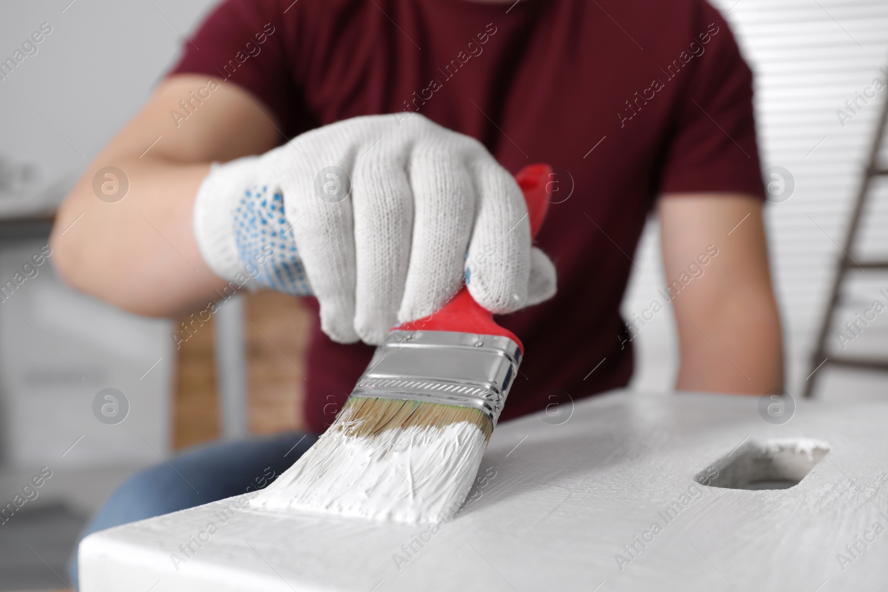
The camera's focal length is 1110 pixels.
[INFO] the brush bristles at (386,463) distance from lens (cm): 46
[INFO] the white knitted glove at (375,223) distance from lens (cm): 52
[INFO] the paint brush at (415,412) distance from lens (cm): 48
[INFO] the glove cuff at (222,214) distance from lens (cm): 56
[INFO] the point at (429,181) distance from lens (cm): 52
